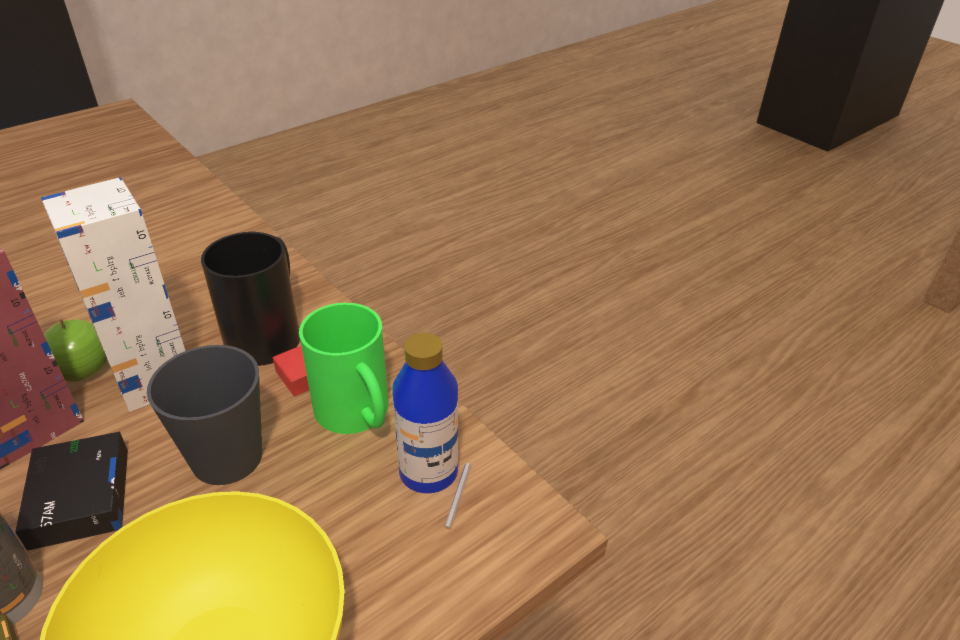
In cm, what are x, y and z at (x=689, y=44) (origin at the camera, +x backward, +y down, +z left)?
(-391.9, -145.5, -110.6)

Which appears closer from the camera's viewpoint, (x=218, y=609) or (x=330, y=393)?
(x=218, y=609)

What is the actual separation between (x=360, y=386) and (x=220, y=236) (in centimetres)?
40.8

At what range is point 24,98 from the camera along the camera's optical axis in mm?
1661

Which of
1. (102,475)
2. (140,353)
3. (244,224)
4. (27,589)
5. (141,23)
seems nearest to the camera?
(27,589)

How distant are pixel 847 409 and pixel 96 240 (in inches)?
70.60

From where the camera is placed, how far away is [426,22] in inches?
127.41

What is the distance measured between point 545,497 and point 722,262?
6.182ft

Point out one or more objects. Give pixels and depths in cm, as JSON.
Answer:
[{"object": "cup", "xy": [205, 392], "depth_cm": 67.4}]

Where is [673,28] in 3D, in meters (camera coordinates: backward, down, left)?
(-4.113, -1.615, -1.072)

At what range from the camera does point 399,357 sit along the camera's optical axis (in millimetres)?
793

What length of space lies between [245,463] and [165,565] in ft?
0.368

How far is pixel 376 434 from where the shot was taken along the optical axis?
709 millimetres

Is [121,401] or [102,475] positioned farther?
[121,401]

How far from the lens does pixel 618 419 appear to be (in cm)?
183.2

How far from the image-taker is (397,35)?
3173mm

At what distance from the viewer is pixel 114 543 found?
0.538 metres

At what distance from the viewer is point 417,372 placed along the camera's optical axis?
0.582 m
